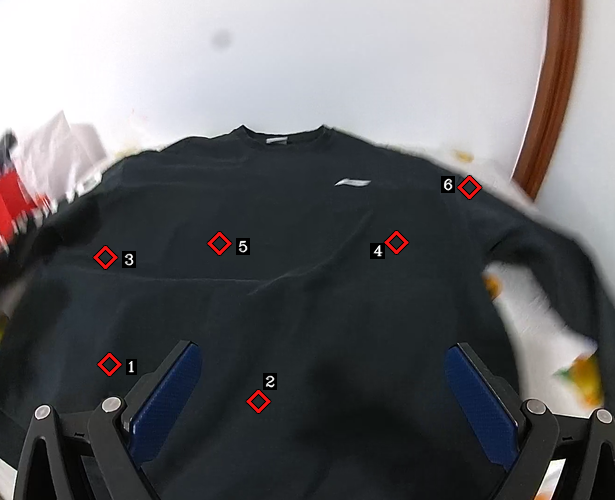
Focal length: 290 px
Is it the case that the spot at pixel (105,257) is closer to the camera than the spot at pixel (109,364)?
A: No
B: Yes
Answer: A
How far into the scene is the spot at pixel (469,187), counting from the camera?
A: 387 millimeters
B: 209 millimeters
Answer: A
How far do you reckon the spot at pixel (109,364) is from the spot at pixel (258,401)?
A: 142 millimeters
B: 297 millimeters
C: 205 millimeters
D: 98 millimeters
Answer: A
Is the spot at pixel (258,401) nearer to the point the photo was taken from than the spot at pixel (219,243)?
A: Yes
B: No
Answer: A
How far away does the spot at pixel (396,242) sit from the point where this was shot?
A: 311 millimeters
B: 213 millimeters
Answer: A
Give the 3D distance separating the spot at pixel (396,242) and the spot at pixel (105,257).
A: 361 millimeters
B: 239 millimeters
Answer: A
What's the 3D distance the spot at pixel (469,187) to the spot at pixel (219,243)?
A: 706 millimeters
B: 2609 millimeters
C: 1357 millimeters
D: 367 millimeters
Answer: D
